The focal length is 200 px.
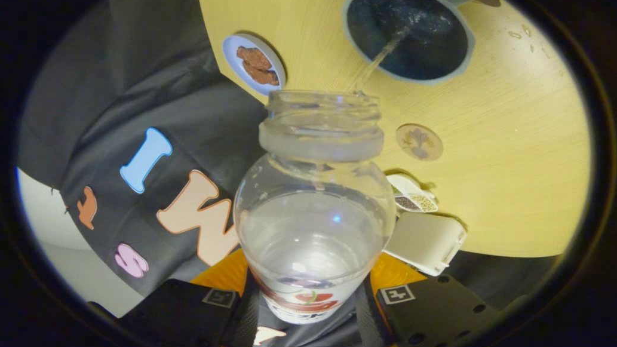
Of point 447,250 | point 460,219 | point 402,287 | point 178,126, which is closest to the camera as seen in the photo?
point 402,287

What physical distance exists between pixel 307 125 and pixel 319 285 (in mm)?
72

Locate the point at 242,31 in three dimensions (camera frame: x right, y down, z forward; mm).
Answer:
(-139, -339, 285)

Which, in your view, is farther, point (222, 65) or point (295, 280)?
point (222, 65)

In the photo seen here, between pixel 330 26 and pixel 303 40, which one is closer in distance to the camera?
pixel 330 26

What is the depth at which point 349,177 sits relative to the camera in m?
0.069

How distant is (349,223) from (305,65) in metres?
0.346

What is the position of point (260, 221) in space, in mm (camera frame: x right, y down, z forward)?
(-19, 21, 72)

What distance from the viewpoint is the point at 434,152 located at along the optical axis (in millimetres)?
274

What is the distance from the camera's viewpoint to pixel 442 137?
0.234 meters

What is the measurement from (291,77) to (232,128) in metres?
0.381

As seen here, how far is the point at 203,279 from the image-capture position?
78 mm

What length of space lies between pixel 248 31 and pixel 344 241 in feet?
1.430

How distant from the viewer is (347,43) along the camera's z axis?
0.212 m

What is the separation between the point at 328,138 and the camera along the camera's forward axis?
0.062m

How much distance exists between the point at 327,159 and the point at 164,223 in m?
0.821

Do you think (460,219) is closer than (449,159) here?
No

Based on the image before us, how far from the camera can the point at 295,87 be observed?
40.1 cm

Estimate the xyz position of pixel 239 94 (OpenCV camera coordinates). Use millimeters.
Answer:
(-267, -345, 661)

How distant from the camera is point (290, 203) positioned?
6.9 cm

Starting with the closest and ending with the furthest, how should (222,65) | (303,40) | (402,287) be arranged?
(402,287) → (303,40) → (222,65)

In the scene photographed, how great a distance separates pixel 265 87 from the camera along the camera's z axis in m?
0.434

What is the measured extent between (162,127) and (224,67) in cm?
38.2
